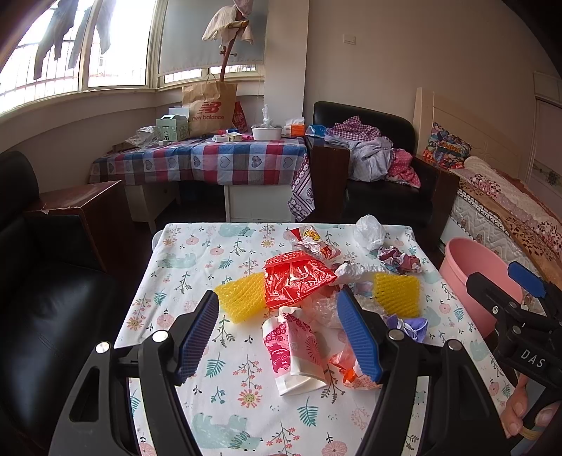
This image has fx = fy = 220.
> Give me the range from the camera to the pink-and-white paper packet seen at (299,351).
18.0 centimeters.
> Tell me how far into the scene the spot at (409,159) sits, measured from the camera.
109.6 centimeters.
> Pick the farther one: the spot at (214,364) or the spot at (318,65).
The spot at (318,65).
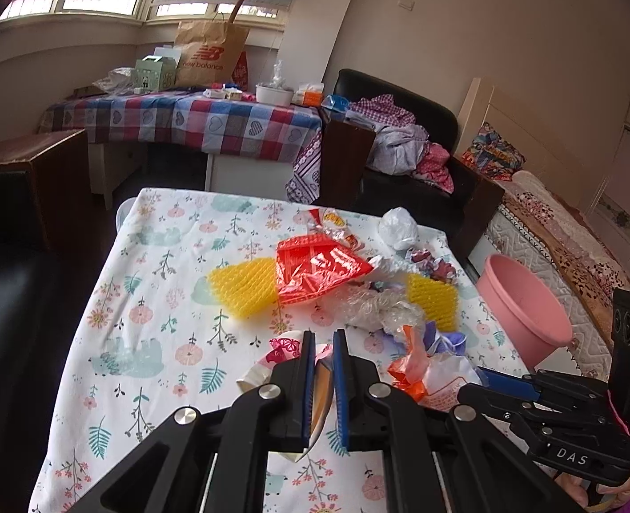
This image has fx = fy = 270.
> Give me the range from the camera to the spot at (268,88).
98.8 centimeters.
> Tell me how far into the scene the checkered table seen at (185,120) sits, measured from the camera.
83.8 centimeters.
> Pick the farther one: the spot at (214,185) or the spot at (391,239).
The spot at (214,185).
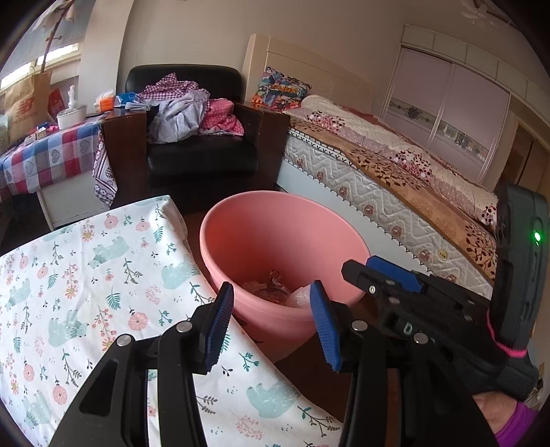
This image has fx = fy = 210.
> Give me the range from the camera to the bed seen at (395,172).
79.1 centimeters.
> Tell me how far into the scene the pink bucket seen at (206,241) sits, measured from the camera.
22.7 centimeters.
> Pick the farther one: the black armchair seen at (199,155) or the spot at (253,99).
The spot at (253,99).
